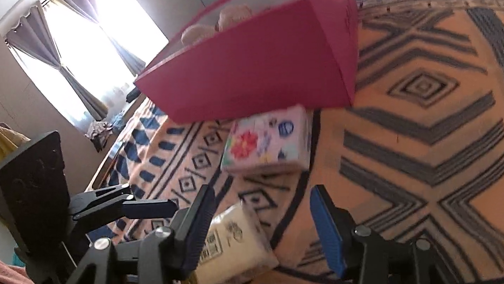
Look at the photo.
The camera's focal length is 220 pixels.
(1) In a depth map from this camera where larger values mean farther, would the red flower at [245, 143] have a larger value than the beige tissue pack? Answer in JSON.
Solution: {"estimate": "yes"}
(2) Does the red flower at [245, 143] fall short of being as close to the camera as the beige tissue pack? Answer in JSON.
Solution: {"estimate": "yes"}
